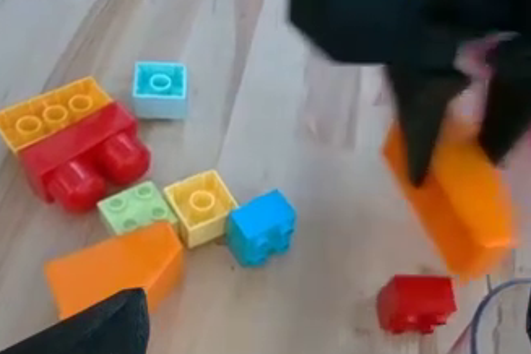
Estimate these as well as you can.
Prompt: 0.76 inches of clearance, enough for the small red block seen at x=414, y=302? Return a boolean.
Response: false

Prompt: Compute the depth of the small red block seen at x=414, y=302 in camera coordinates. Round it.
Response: Somewhere near 27 centimetres.

